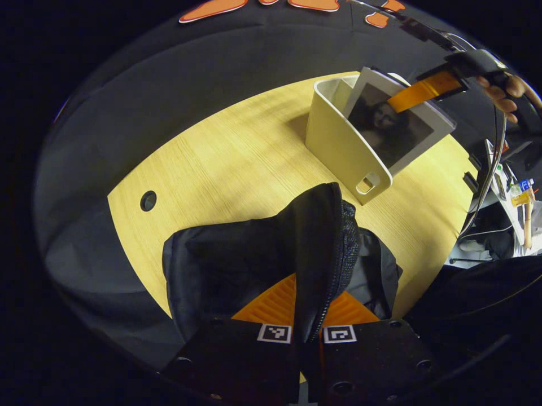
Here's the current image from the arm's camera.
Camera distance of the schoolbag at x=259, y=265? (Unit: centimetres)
It's roughly 30.1cm from the lens.

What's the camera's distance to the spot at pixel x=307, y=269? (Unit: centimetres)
About 9.9cm from the camera.

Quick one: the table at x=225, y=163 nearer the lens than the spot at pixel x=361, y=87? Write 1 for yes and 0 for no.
0

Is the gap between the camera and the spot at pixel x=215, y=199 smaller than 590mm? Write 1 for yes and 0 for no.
1

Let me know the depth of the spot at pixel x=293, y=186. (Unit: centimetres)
38.3cm.

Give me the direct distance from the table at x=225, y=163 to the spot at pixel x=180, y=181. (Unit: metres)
Around 0.123m.

